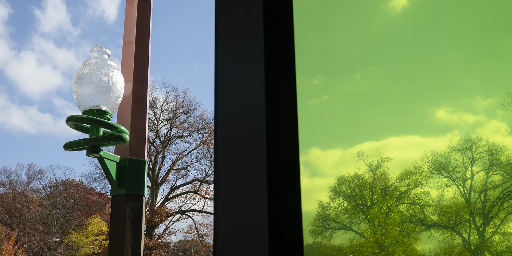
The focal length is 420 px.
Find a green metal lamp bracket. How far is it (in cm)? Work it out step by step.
Position in the image: (108, 161)
Opposite edges: (80, 115), (144, 195)
Apparent size = √((144 - 80)² + (195 - 115)²) = 102 px
True size ≈ 67.1 cm
Distance = focal length × true size / apparent size = 420 × 67.1 / 102 = 276.3 cm
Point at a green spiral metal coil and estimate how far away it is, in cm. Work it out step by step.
Position in the image: (95, 132)
Opposite edges: (66, 124), (128, 132)
Apparent size = √((128 - 66)² + (132 - 124)²) = 63 px
True size ≈ 40.1 cm
Distance = focal length × true size / apparent size = 420 × 40.1 / 63 = 267.3 cm
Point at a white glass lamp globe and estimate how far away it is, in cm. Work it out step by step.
Position in the image: (98, 83)
Opposite edges: (97, 108), (99, 45)
Apparent size = √((99 - 97)² + (108 - 45)²) = 63 px
True size ≈ 42.7 cm
Distance = focal length × true size / apparent size = 420 × 42.7 / 63 = 284.7 cm
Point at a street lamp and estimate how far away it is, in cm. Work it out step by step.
Position in the image: (98, 111)
Opposite edges: (95, 47), (114, 193)
Apparent size = √((114 - 95)² + (193 - 47)²) = 147 px
True size ≈ 98.0 cm
Distance = focal length × true size / apparent size = 420 × 98.0 / 147 = 280.0 cm
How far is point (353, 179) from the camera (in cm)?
318.3
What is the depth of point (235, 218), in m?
1.134
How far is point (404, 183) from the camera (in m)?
3.104
